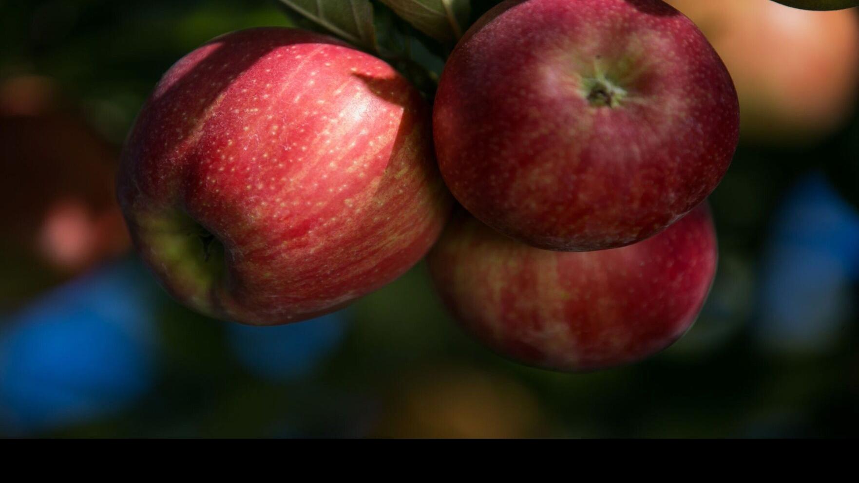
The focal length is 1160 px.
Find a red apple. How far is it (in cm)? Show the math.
Location: (281, 176)
Edges: (121, 192), (433, 161)
Size in the image = √((433 − 121)² + (192 − 161)²) = 314 px
True size ≈ 7.5 cm
Distance from the camera = focal length × true size ÷ size in the image = 1160 × 7.5 ÷ 314 = 27.7 cm
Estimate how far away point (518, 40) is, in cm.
26.0
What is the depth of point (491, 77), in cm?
25.8
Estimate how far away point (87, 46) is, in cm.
38.4
